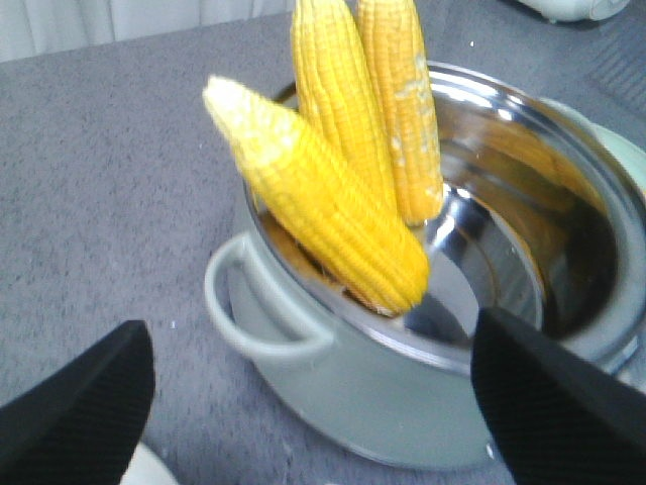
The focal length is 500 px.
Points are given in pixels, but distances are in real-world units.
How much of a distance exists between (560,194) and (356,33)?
170mm

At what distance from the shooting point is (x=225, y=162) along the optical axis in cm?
47.1

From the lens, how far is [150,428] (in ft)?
0.994

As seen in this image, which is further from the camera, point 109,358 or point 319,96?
point 319,96

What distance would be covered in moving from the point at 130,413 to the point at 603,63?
81.7 centimetres

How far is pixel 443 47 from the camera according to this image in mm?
691

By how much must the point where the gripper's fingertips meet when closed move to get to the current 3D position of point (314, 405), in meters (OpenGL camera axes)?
(0.000, -0.070, -0.152)

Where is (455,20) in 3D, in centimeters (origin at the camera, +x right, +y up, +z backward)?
(21.1, 30.0, -75.5)

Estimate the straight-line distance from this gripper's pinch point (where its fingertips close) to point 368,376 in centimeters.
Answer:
12.3

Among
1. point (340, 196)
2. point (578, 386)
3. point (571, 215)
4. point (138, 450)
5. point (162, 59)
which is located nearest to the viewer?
point (578, 386)

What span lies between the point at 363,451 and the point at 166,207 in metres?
0.252

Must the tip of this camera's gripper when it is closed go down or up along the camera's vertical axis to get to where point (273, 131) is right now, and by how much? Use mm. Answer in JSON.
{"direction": "up", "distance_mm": 68}

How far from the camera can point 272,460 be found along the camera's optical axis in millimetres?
301

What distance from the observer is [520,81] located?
2.157 feet

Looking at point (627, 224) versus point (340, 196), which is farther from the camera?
point (627, 224)

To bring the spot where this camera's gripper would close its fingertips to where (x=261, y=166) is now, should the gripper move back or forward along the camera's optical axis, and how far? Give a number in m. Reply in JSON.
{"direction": "forward", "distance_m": 0.099}

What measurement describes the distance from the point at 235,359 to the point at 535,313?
0.654ft

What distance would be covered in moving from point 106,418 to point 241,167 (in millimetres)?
144

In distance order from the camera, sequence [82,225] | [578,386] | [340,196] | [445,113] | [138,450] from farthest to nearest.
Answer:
[82,225] → [445,113] → [138,450] → [340,196] → [578,386]

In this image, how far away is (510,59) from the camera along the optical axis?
0.695 meters

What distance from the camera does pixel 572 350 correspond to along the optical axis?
22.6cm

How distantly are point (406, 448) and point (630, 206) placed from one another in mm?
189

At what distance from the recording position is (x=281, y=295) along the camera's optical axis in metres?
0.238

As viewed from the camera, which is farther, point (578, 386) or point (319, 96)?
point (319, 96)

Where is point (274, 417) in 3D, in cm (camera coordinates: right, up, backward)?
(-2.6, -12.5, -31.8)

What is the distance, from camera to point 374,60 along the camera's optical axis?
1.022 feet

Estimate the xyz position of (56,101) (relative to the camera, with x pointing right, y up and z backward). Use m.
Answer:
(-0.253, 0.117, -0.492)
